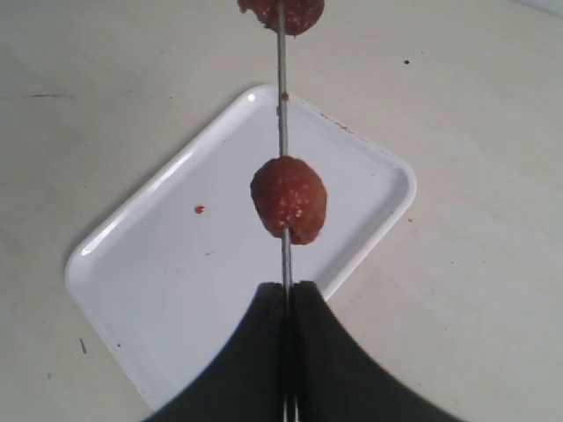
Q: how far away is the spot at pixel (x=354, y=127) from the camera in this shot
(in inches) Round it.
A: Around 15 in.
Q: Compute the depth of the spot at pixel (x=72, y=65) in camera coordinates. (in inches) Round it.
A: Around 20 in.
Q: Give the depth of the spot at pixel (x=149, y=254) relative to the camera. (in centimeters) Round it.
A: Around 37 cm.
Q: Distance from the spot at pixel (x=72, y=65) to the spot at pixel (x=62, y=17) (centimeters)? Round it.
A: Around 10 cm.
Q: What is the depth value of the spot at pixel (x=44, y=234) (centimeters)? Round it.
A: Around 41 cm.
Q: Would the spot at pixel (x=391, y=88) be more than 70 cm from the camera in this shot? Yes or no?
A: No.
